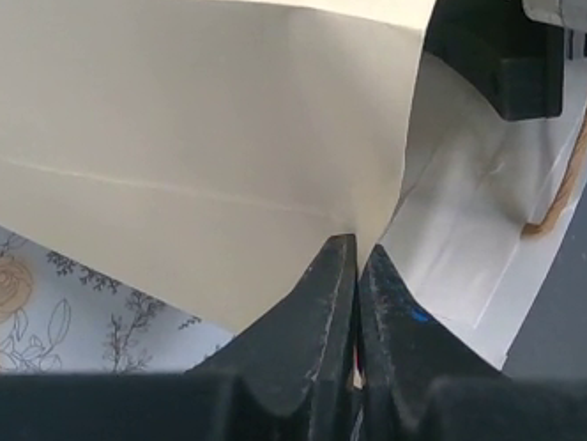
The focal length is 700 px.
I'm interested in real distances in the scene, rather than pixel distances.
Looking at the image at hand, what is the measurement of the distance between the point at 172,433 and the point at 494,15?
7.72 inches

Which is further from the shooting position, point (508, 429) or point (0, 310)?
point (0, 310)

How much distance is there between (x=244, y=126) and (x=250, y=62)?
1.5 cm

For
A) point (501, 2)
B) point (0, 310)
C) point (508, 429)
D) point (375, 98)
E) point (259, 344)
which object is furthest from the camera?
point (0, 310)

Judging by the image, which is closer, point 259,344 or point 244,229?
point 259,344

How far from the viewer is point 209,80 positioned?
13.0 centimetres

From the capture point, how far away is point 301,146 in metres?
0.127

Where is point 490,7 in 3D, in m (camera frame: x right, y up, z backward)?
(0.061, 0.065, -0.205)

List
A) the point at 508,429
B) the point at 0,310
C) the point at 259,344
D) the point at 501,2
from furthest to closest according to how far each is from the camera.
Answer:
the point at 0,310 → the point at 501,2 → the point at 259,344 → the point at 508,429

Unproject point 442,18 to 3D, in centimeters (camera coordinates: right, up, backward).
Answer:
(4.7, 6.3, -21.1)

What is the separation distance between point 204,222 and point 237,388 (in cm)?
12.5

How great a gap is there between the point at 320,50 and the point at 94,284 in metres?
0.256

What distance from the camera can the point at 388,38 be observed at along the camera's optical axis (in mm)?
103

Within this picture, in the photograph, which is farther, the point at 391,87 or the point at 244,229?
the point at 244,229

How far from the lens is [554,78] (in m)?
0.190

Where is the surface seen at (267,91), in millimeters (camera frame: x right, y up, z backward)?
(-4, 23, -123)

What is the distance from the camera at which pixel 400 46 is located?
4.06 inches

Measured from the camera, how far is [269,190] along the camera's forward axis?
0.459ft

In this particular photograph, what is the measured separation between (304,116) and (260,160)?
1.7cm

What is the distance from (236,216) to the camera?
0.151 metres

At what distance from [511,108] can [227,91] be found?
4.05 inches

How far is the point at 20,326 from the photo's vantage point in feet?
1.062

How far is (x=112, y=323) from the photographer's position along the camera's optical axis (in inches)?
13.39
